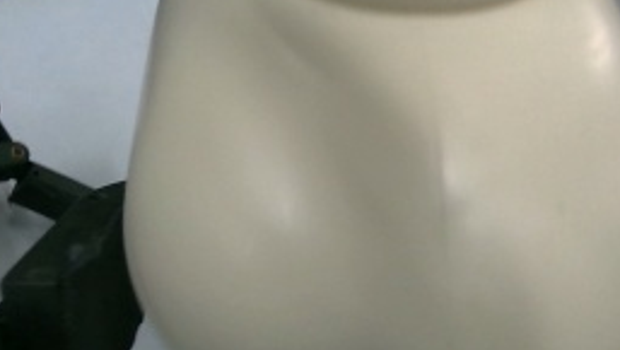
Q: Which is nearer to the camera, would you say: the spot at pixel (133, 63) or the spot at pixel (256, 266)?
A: The spot at pixel (256, 266).
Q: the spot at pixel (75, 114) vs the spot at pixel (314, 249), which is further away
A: The spot at pixel (75, 114).
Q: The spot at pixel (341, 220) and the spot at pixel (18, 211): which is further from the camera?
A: The spot at pixel (18, 211).
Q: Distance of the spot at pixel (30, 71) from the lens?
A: About 29 centimetres.
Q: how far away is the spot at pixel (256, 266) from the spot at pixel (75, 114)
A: About 25 centimetres.
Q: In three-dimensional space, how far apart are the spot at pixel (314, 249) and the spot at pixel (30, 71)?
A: About 29 centimetres.
